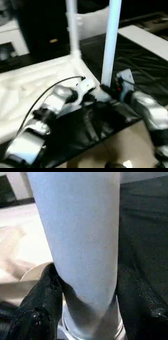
Input: What's the camera's distance to point (80,223)? Measure in centimeters. Number only.
Output: 6.3
Input: Report the depth value at the upright white leg at (77,238). Measure in centimeters. Number only.
Output: 6.7
Input: How far is point (82,218) from me, looking through this camera? Measure in centimeters. Number only.
Output: 6.2
